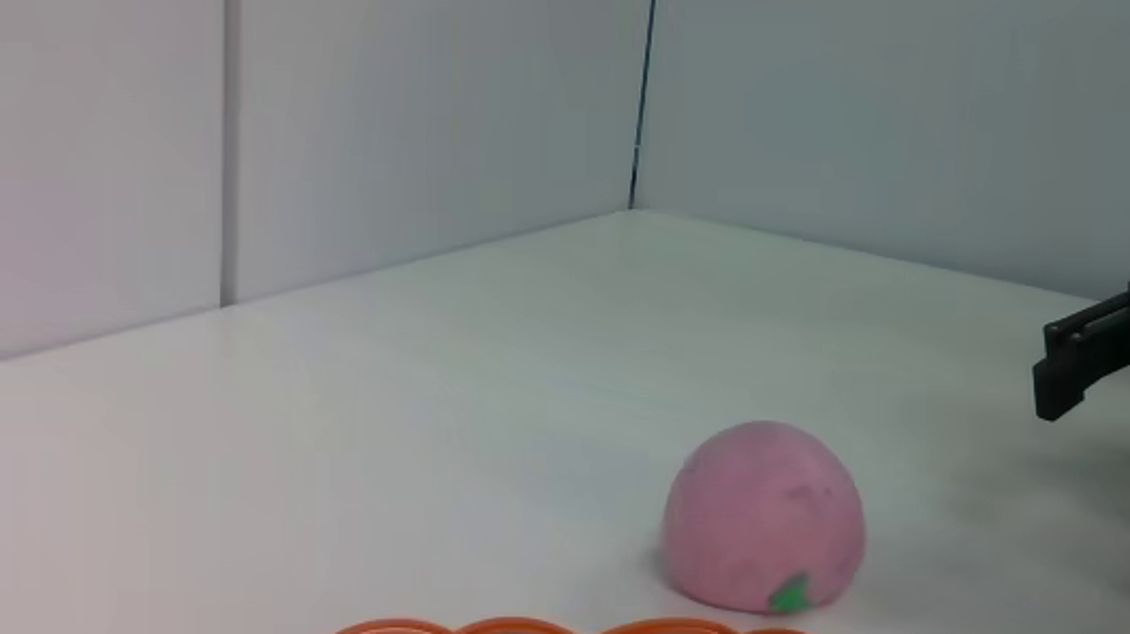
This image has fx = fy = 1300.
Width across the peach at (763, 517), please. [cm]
6.0
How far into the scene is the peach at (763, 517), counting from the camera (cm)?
37.1
